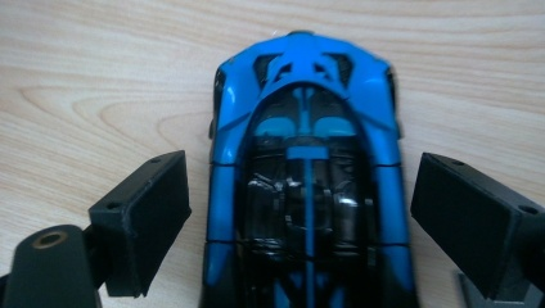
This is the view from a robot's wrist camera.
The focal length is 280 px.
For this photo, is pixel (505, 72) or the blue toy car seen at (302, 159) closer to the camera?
the blue toy car seen at (302, 159)
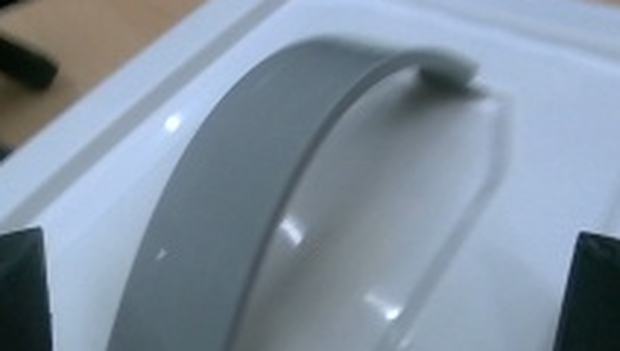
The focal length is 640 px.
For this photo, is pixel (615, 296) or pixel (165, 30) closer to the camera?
pixel (615, 296)
